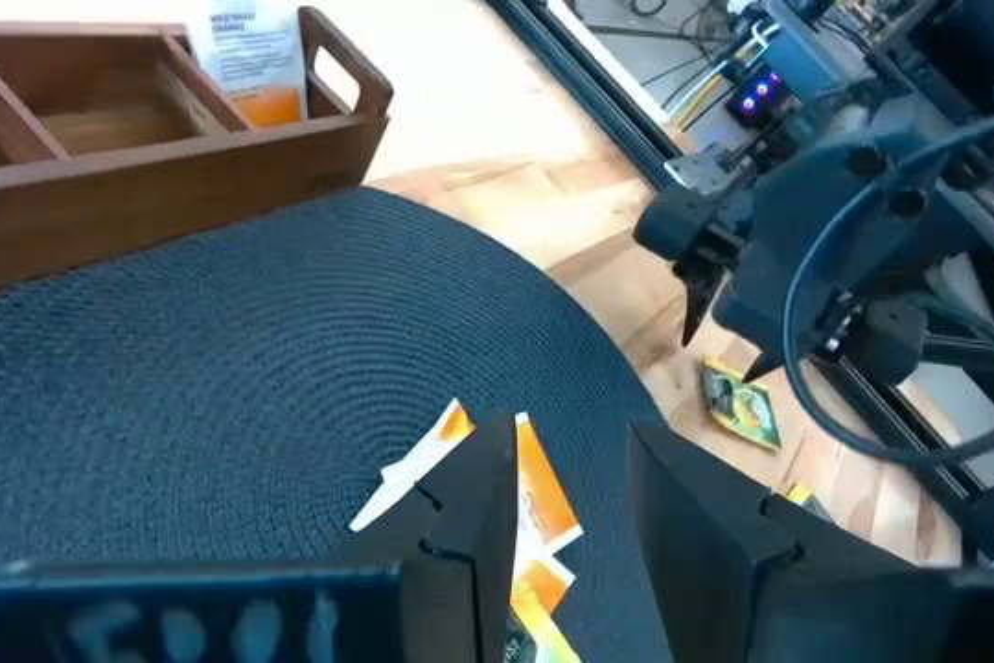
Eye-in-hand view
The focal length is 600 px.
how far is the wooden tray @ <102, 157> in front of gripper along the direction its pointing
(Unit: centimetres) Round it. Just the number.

13

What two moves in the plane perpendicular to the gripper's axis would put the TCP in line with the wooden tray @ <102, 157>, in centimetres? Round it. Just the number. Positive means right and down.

(-16, -4)

